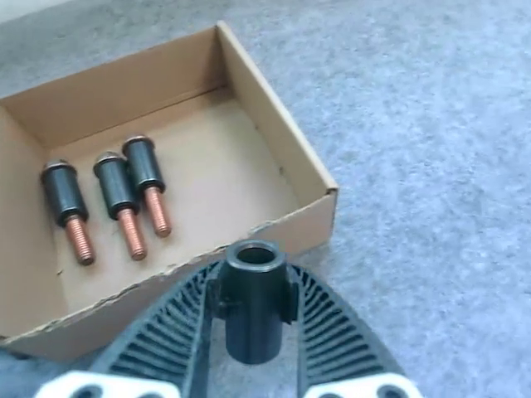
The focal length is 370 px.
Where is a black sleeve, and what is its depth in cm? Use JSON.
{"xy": [252, 323], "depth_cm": 11.9}
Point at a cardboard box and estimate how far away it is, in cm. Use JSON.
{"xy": [278, 148], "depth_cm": 22.5}
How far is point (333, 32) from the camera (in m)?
0.31
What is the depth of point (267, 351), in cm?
12.5
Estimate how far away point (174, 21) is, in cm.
34.0
